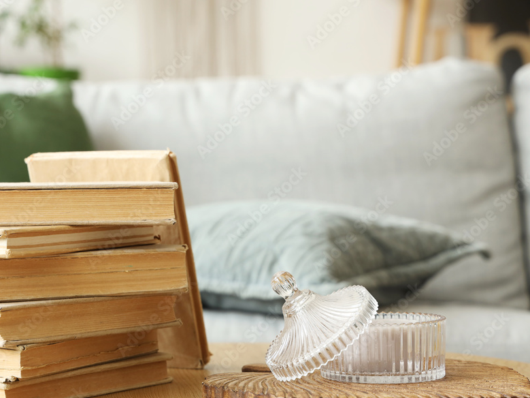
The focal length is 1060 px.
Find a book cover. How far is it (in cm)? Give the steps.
Position in the image: (175, 234)
Edge pixels: (96, 152), (210, 354)
Apparent size = sqrt((210 - 96)**2 + (354 - 152)**2) = 232 px
Real size ~ 19.8 cm
Depth = focal length * real size / apparent size = 1060 * 19.8 / 232 = 90.5 cm
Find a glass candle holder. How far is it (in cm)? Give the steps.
Position in the image: (393, 351)
Edge pixels: (320, 371), (443, 336)
Apparent size = sqrt((443 - 320)**2 + (371 - 336)**2) = 128 px
Real size ~ 9.4 cm
Depth = focal length * real size / apparent size = 1060 * 9.4 / 128 = 77.8 cm
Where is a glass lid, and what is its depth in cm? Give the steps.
Position in the image: (316, 326)
Edge pixels: (267, 362), (366, 289)
Apparent size = sqrt((366 - 267)**2 + (362 - 289)**2) = 123 px
Real size ~ 8.9 cm
Depth = focal length * real size / apparent size = 1060 * 8.9 / 123 = 76.7 cm
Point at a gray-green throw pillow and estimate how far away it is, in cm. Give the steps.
Position in the image: (312, 251)
Edge pixels: (194, 249), (486, 251)
Apparent size = sqrt((486 - 194)**2 + (251 - 249)**2) = 292 px
Real size ~ 37.3 cm
Depth = focal length * real size / apparent size = 1060 * 37.3 / 292 = 135.4 cm
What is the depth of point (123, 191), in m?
0.795
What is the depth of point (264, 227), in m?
1.349
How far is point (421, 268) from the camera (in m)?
1.398
